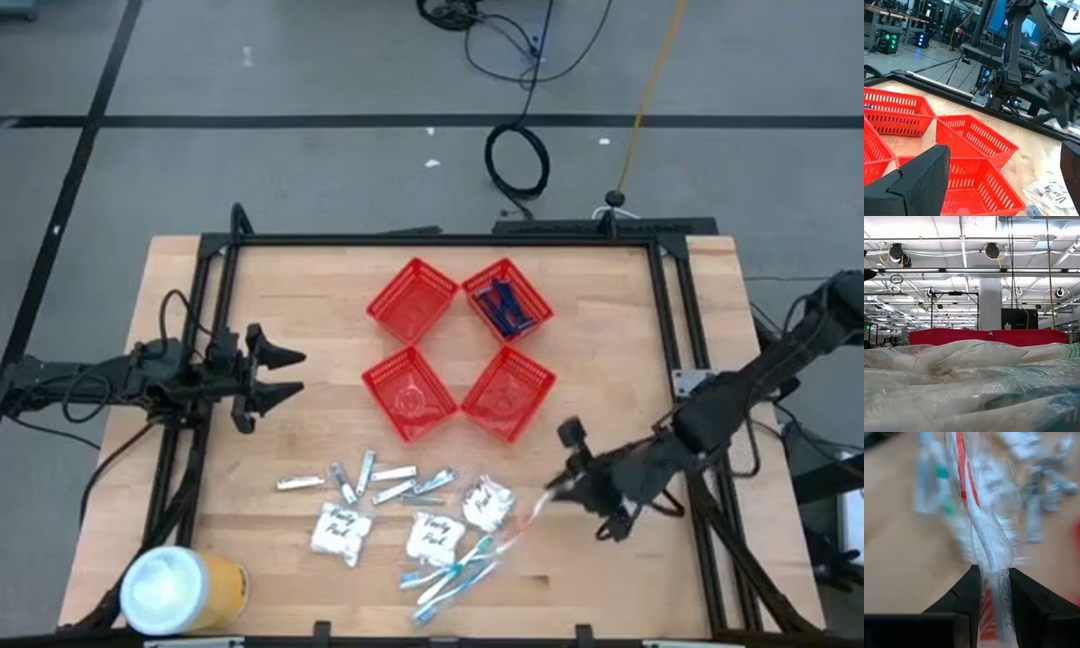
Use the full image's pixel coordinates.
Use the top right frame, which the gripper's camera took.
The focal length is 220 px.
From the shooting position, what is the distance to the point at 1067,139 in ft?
2.52

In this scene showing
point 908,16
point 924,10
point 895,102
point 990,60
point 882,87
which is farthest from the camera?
point 924,10

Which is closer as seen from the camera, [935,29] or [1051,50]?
[1051,50]

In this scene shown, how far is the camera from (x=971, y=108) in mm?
774

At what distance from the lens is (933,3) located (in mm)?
4498

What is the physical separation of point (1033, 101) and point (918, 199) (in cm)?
112.5

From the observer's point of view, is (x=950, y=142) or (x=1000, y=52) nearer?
(x=950, y=142)

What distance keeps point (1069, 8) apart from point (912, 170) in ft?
15.24

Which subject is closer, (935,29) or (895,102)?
(895,102)

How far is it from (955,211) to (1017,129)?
0.46 meters

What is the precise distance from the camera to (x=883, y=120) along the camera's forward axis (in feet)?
1.41

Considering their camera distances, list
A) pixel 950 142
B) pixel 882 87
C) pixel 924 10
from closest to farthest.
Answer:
pixel 950 142 < pixel 882 87 < pixel 924 10

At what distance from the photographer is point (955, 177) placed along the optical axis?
35.7 cm

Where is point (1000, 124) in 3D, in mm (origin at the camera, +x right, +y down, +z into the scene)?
(95, 54, 735)

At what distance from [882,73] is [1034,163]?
53.2 centimetres

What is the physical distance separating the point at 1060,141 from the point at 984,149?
39.7 centimetres

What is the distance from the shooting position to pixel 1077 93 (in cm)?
49.4

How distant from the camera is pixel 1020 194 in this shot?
1.365 feet

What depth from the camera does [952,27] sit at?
4.60m

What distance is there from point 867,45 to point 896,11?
2.830 ft

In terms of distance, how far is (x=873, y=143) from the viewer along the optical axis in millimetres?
348

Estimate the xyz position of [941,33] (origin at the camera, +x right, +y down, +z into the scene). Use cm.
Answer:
(-60.9, -152.0, 463.6)

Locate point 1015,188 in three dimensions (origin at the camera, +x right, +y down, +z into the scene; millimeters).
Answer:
(84, 156, 428)
